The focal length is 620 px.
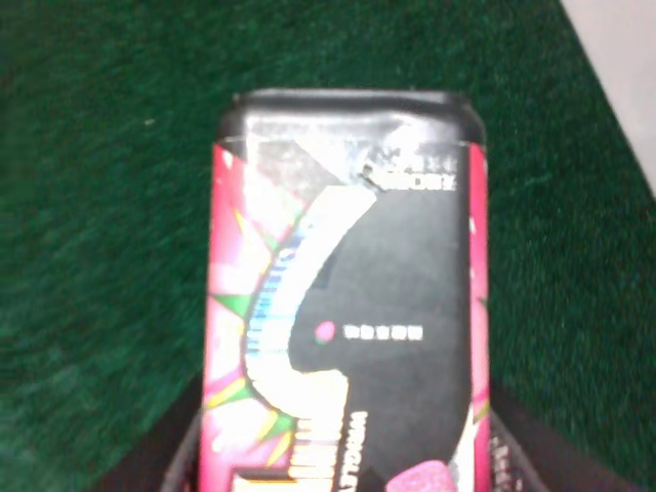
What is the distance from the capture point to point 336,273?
82 mm

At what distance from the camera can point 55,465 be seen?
0.723ft

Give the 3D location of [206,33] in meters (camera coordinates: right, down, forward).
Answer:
(-0.045, -0.078, 0.230)

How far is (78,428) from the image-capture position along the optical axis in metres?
0.221

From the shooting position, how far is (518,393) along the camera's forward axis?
0.765ft

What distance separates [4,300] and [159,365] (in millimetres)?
58

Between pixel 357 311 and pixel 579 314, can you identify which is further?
pixel 579 314

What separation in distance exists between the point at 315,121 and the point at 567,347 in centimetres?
18.4

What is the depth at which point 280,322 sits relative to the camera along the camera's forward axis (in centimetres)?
8.2

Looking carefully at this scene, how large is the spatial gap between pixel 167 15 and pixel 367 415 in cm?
19.3

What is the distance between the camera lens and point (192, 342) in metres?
0.225

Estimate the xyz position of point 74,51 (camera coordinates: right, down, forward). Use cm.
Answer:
(-9.2, -7.0, 22.6)

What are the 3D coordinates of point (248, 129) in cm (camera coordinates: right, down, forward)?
(-1.1, -1.6, 8.3)

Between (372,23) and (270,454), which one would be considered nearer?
(270,454)

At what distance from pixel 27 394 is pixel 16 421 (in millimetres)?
10

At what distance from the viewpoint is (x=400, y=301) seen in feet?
0.270

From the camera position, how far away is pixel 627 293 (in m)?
0.237

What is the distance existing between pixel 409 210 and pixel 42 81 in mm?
189

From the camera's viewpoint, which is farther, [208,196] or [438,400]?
[208,196]

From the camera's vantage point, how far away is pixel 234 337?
0.082 meters
